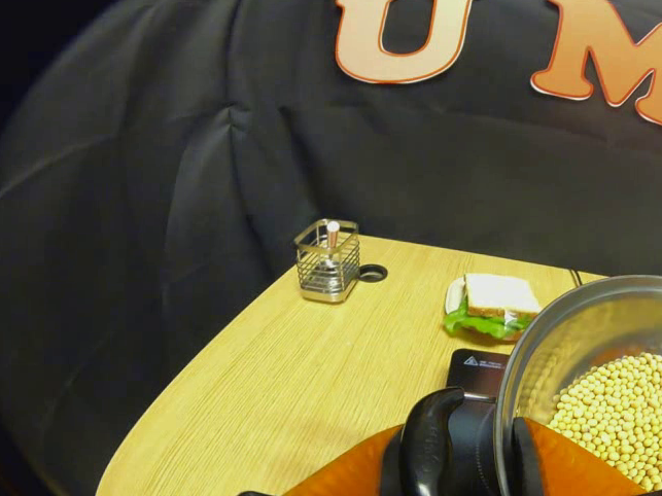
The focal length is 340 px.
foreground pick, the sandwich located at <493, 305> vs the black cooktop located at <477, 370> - The black cooktop.
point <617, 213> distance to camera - 46.5 centimeters.
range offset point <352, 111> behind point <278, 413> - 36.8 centimeters.
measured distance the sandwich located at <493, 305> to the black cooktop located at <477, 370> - 13.5 centimeters.
